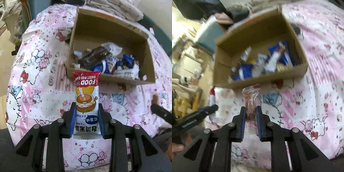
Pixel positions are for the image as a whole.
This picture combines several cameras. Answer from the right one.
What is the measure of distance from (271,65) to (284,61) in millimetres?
47

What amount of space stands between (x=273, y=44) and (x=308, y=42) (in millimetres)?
137

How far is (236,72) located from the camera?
0.280m

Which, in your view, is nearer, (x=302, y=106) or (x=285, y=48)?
(x=302, y=106)

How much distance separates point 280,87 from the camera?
23.8 cm

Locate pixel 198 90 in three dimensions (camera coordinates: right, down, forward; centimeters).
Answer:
(-127.4, 8.0, 141.7)

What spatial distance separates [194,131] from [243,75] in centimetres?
37.4

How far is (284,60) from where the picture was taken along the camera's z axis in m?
0.212

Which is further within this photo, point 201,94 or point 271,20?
point 201,94

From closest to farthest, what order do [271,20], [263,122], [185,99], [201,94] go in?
[263,122]
[271,20]
[185,99]
[201,94]

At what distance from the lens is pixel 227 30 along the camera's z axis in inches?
31.19

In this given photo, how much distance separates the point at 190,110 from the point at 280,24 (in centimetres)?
184.2

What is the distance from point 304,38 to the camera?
0.242 metres

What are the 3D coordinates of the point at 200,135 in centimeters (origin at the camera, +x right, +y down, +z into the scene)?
(-5.3, 4.7, 5.2)

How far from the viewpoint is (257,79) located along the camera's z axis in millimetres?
192

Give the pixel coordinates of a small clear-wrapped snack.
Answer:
[250,100]

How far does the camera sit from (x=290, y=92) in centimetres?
21.7

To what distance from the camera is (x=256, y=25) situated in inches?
8.51
